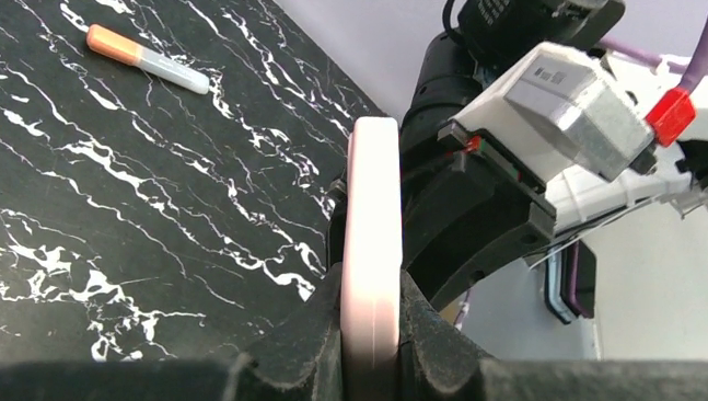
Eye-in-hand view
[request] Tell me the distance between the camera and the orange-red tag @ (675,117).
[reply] about 173mm
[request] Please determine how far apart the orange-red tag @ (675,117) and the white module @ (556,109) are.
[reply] about 49mm
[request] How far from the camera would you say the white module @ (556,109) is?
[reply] about 167mm
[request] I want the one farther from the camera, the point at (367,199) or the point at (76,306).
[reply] the point at (76,306)
